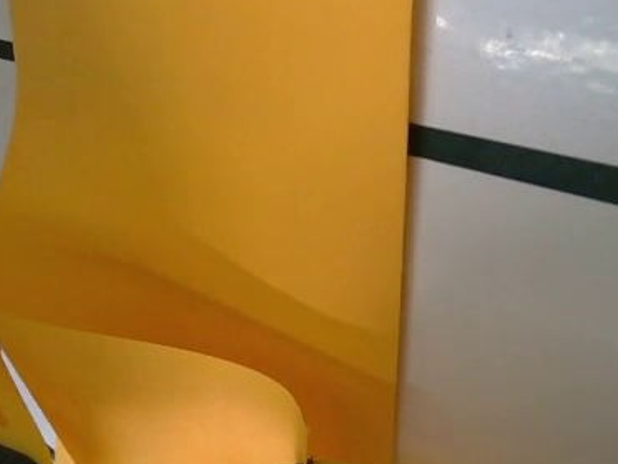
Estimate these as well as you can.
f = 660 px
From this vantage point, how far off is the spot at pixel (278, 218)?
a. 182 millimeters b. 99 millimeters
b
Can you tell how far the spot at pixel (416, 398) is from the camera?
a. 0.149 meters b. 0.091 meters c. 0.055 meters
b
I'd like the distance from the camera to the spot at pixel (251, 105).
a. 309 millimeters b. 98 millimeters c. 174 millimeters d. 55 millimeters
b
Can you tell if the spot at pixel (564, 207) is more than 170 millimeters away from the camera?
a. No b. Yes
a
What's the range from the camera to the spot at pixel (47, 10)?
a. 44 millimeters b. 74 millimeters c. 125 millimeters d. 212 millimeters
c
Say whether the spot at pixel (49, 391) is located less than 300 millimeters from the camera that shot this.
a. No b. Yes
b
